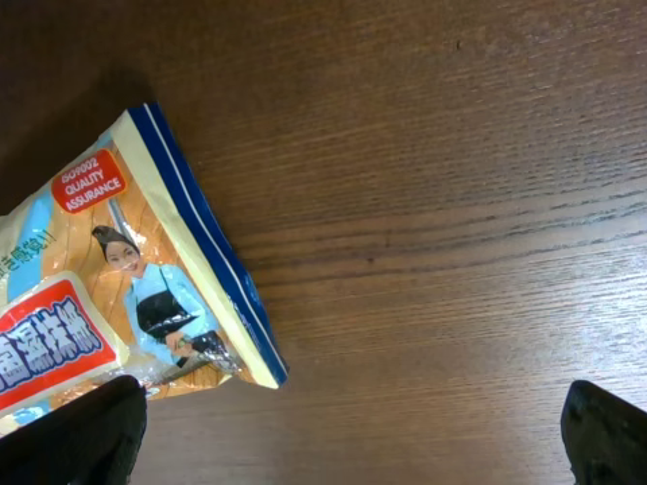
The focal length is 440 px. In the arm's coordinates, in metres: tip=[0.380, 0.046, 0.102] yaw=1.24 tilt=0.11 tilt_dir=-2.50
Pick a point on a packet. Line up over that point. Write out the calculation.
Packet: pixel (88, 290)
Where the gripper would land: (376, 231)
Error right in the picture ~ -0.123 m
Error up in the picture ~ -0.020 m
Picture right, in the arm's axes = (cos(yaw), sin(yaw)) = (cos(1.24), sin(1.24)) = (0.325, 0.946)
Picture up, in the arm's axes = (-sin(yaw), cos(yaw)) = (-0.946, 0.325)
Move = error right * picture right + error up * picture up = -0.123 * (0.325, 0.946) + (-0.020) * (-0.946, 0.325) = (-0.021, -0.123) m
Goal = tip + move = (0.380, 0.046) + (-0.021, -0.123) = (0.359, -0.077) m
Distance to move = sqrt((-0.021)**2 + (-0.123)**2) = 0.125 m
Lined up before moving (within 0.02 m)? 0.125 >= 0.02, so no
